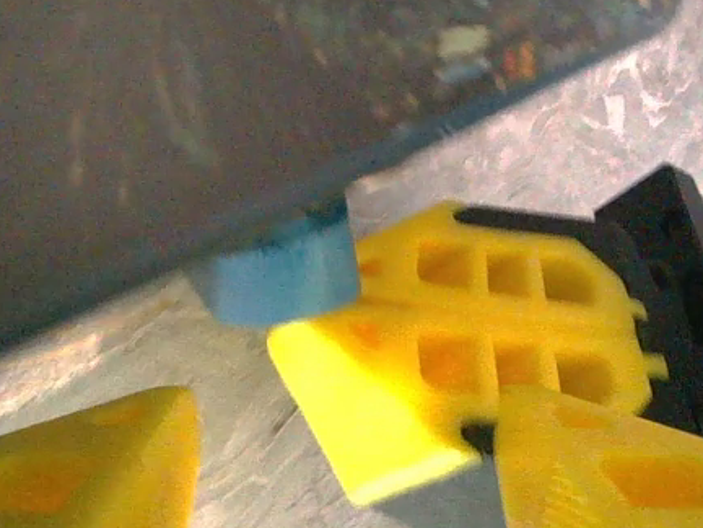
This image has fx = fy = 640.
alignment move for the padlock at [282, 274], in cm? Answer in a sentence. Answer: Lining the jaws up with the padlock at [282, 274] requires a translation of 1.0 centimeters left and 1.9 centimeters up.
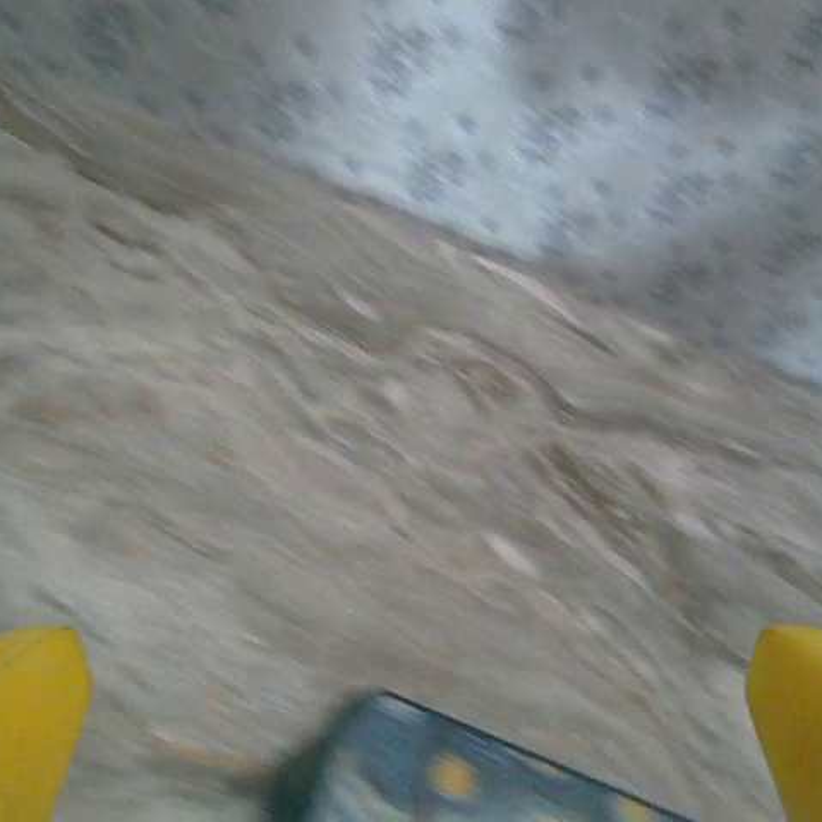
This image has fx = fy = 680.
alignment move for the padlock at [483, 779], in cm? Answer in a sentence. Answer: Lining the jaws up with the padlock at [483, 779] requires a translation of 2.1 centimeters right and 11.9 centimeters down.
